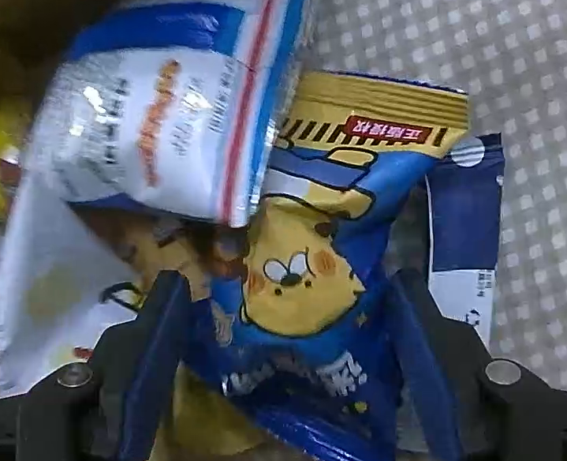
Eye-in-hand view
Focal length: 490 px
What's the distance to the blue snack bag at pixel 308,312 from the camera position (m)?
0.104 m

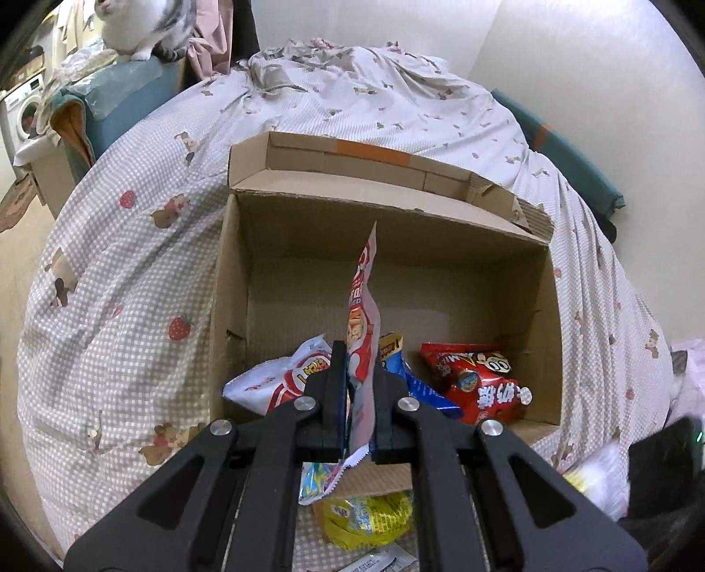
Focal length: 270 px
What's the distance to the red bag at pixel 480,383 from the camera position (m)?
0.201 m

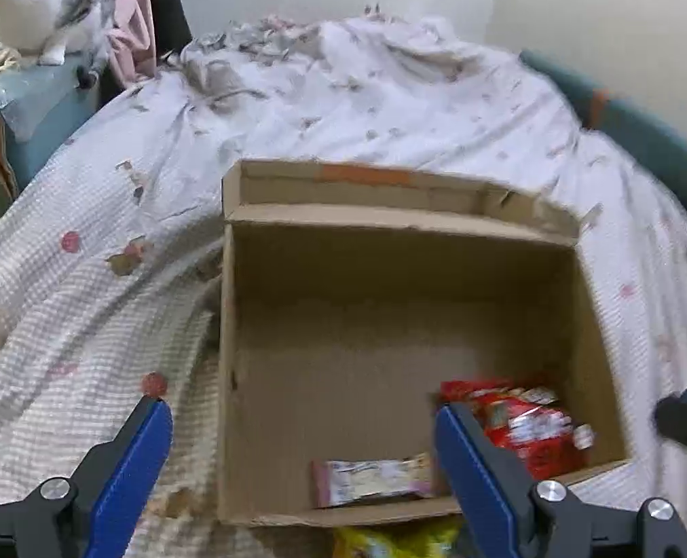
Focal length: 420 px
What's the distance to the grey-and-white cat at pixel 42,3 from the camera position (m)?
0.330 m

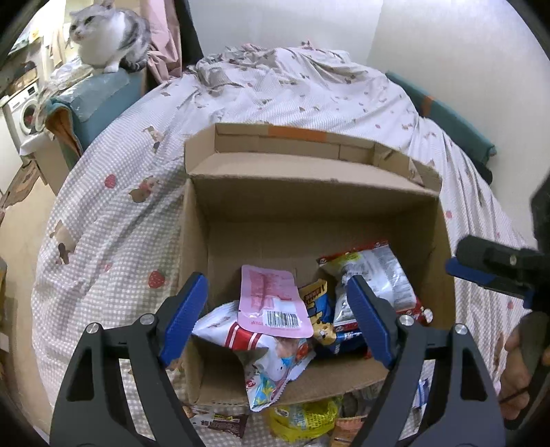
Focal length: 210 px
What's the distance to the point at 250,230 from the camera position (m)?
0.256 m

